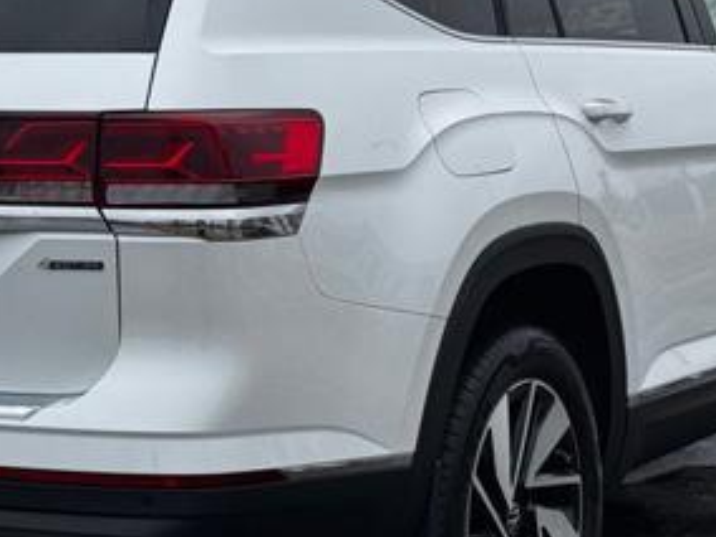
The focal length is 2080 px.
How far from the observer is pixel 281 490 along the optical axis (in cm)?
351

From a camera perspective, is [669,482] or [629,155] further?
[669,482]

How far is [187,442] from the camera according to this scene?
134 inches

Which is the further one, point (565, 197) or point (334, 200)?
point (565, 197)

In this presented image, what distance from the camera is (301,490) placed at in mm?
3546

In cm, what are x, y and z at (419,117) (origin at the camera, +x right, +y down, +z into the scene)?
(11, -28, 383)

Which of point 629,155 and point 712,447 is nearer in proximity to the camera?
point 629,155

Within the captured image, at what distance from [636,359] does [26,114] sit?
1787mm

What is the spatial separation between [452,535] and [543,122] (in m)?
0.89

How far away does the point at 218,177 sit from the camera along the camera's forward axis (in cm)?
341

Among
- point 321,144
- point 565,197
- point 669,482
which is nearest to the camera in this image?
point 321,144

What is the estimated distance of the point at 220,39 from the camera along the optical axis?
3507mm

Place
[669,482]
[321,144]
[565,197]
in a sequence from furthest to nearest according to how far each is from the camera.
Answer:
[669,482], [565,197], [321,144]

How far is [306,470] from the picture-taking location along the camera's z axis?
3.55 m

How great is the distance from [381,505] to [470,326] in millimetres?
414

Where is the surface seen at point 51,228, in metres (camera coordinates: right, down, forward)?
(-0.51, -0.07, 3.43)

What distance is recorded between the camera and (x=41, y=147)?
135 inches

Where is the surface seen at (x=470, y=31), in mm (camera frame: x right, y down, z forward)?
(227, -480, 4212)

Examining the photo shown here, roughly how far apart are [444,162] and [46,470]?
97 cm

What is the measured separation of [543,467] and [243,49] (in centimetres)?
129

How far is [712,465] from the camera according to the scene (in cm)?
669

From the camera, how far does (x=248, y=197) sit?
345 cm

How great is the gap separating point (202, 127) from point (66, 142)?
9.0 inches
